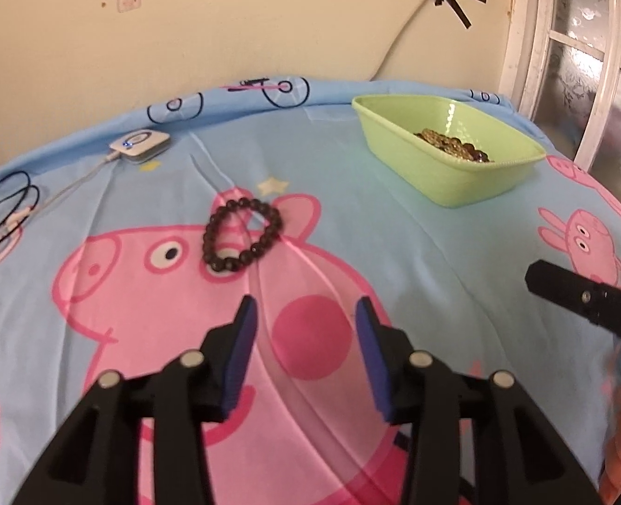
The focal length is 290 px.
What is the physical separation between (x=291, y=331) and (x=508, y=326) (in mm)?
132

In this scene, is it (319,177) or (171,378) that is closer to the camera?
(171,378)

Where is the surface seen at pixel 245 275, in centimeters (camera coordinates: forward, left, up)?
(17.1, 3.9, -1.4)

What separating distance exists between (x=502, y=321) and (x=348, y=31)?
0.440m

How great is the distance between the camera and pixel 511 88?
474 millimetres

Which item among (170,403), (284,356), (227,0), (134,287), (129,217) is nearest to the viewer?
(170,403)

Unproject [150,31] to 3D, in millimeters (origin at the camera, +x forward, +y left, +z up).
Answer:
(255, 214, 295)

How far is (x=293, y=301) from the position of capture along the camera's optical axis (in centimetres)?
15.9

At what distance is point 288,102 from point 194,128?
13.4 cm

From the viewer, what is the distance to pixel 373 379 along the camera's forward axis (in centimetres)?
8.7

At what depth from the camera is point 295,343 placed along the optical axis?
14.1cm

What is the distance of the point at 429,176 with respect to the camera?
0.211m

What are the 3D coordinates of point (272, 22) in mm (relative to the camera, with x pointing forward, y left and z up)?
(309, 53, 324)

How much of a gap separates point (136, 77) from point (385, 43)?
15.53 inches

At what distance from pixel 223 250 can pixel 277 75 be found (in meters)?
0.320

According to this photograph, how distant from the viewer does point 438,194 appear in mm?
217

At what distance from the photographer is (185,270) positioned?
6.78 inches

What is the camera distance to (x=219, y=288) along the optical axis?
0.164m

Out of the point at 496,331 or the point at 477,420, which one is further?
the point at 496,331

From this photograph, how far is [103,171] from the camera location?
267mm

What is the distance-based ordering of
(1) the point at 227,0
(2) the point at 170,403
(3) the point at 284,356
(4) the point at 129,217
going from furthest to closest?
1. (1) the point at 227,0
2. (4) the point at 129,217
3. (3) the point at 284,356
4. (2) the point at 170,403

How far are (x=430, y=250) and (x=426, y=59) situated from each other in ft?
1.449

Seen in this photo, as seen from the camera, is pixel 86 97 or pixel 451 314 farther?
pixel 86 97
